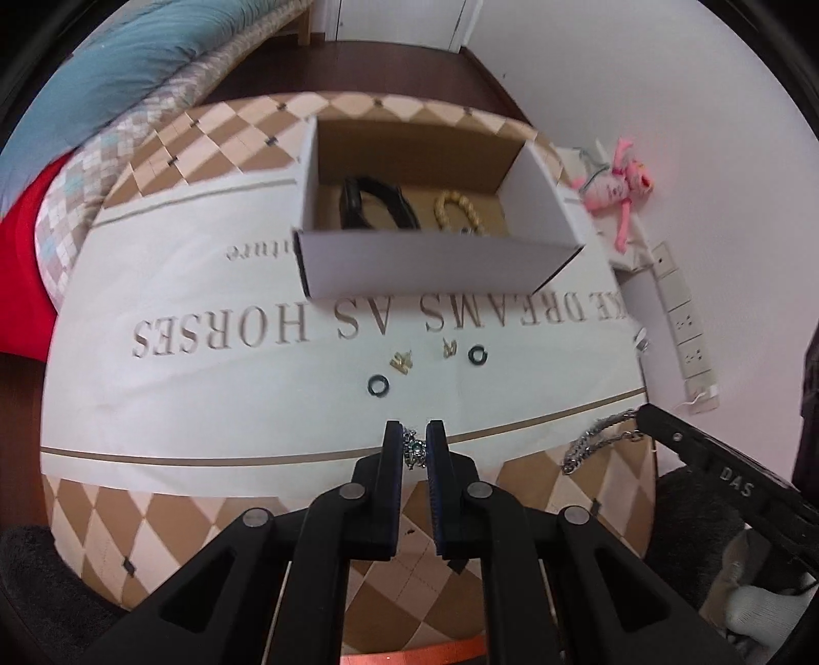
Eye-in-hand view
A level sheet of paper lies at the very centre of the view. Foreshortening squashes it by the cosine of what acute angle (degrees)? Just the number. 24
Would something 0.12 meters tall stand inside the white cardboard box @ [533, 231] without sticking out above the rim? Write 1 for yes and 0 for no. 0
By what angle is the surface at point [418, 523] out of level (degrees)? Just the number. 0
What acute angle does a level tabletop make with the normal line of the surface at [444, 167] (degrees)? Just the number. 3
